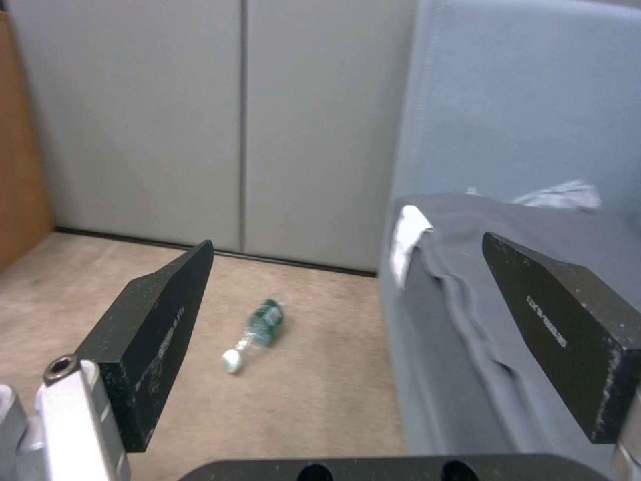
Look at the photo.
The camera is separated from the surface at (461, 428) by 28.6 centimetres.
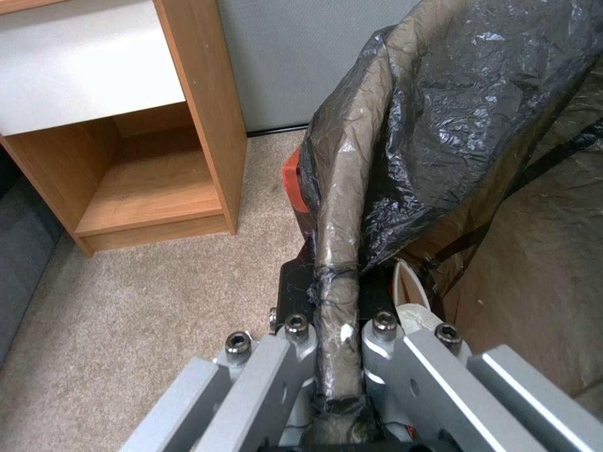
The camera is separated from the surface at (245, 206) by 80.6 centimetres.
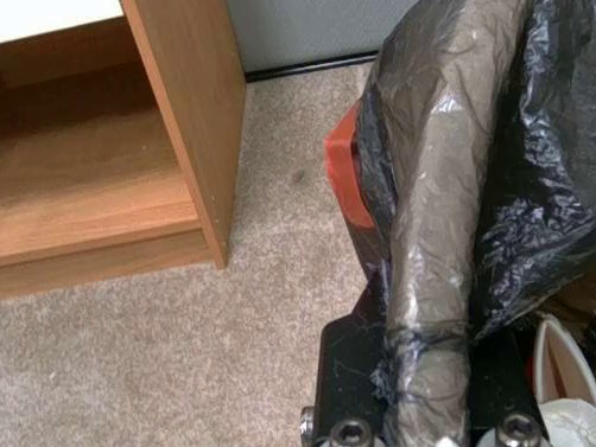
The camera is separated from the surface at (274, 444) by 61.2 centimetres.
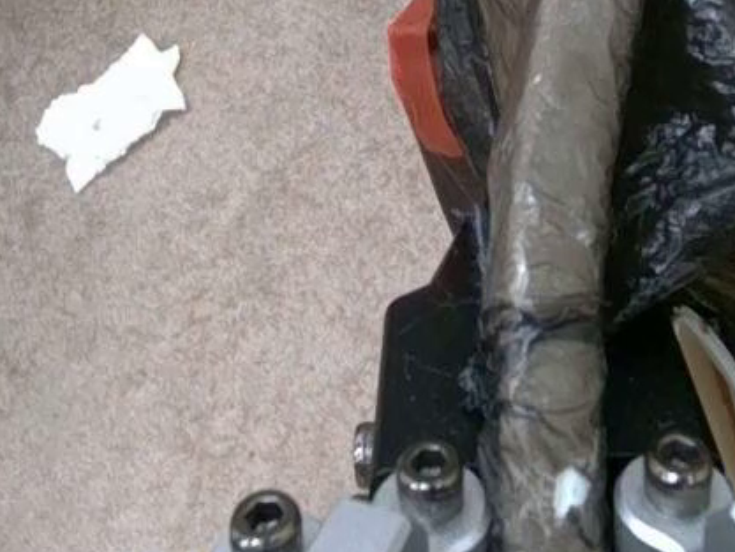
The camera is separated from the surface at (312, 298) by 69.9 centimetres.
